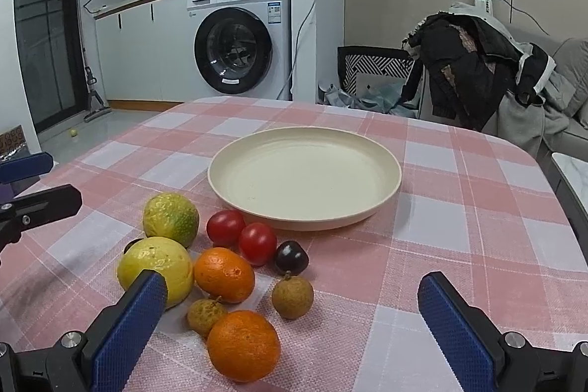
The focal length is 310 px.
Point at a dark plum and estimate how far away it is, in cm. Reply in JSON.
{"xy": [291, 257], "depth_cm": 20.5}
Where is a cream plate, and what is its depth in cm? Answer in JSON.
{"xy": [304, 178], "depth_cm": 32.3}
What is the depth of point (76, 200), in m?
0.145
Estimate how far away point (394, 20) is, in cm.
153.3
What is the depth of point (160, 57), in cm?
171.1
